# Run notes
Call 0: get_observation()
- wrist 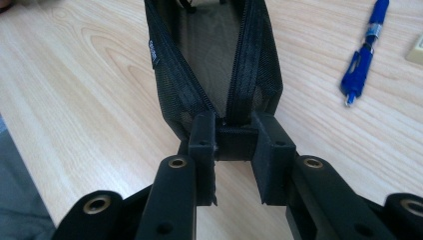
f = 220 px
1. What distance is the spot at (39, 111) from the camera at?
0.216 meters
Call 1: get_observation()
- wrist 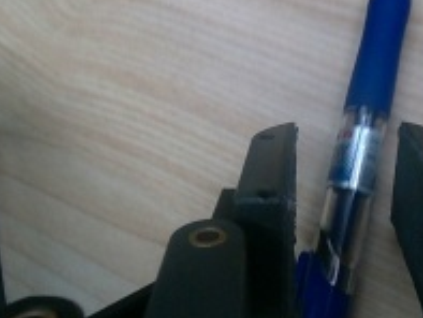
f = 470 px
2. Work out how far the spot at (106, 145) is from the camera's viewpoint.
0.140 meters
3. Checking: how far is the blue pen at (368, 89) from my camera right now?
0.111 meters
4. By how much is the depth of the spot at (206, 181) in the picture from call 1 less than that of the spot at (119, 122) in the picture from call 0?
0.065 meters
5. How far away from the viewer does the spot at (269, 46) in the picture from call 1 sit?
0.134 meters
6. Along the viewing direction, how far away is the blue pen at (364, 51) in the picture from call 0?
0.180 meters
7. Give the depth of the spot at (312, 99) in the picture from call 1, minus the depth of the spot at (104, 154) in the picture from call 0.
-0.053 meters
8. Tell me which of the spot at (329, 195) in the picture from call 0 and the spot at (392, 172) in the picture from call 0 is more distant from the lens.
the spot at (392, 172) in the picture from call 0
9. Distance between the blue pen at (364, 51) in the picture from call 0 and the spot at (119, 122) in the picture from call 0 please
0.218 meters
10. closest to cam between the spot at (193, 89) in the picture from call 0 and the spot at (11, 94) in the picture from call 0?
the spot at (193, 89) in the picture from call 0
